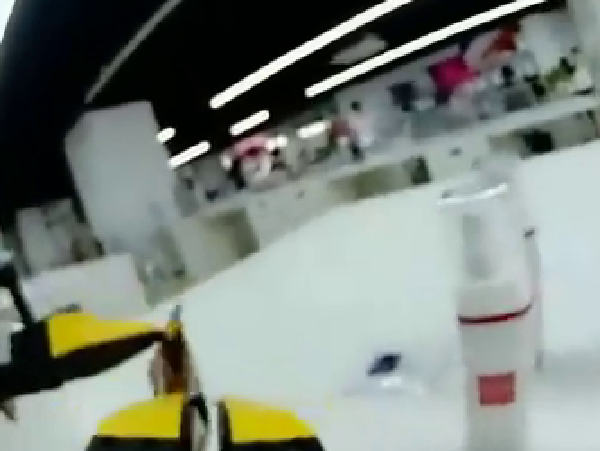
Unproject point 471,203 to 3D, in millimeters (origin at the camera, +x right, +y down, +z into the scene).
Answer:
(59, -7, 120)

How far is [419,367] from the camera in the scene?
0.787ft

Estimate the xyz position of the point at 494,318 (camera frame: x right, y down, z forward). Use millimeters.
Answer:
(67, 30, 114)

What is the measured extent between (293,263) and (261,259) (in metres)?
0.129

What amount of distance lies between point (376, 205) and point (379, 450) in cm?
78.5

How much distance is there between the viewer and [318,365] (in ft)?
0.943

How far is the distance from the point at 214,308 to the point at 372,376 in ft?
1.086

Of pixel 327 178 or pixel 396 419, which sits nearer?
pixel 396 419

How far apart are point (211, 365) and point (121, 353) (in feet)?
0.710

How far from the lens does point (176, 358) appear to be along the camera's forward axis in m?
0.135

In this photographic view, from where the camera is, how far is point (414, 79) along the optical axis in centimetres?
477.6

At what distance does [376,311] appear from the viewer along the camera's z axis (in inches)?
13.87

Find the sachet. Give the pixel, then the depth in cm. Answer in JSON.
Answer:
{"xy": [171, 362], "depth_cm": 13.6}

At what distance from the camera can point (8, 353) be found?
0.401 feet

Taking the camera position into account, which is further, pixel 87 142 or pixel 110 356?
pixel 87 142

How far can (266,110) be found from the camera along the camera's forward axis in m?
5.106

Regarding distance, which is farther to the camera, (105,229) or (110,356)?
(105,229)

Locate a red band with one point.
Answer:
(498, 317)

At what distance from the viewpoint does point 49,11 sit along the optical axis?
2320 mm
